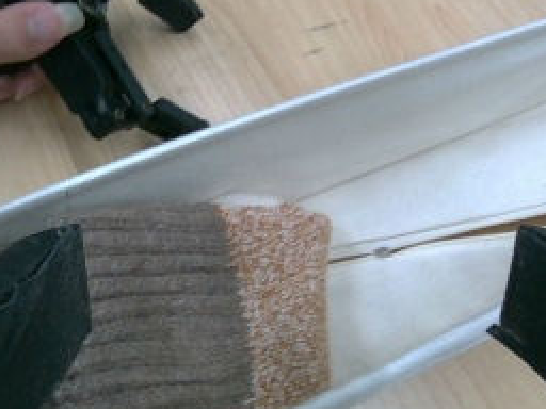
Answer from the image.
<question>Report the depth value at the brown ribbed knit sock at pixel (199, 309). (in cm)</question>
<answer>roughly 17.7 cm</answer>
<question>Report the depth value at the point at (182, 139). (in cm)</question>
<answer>roughly 17.1 cm</answer>
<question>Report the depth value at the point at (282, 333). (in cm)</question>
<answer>roughly 18.4 cm</answer>
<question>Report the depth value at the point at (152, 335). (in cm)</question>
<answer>roughly 16.6 cm</answer>
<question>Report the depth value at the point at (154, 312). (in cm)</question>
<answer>roughly 17.0 cm</answer>
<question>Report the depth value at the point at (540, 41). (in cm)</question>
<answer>roughly 23.4 cm</answer>
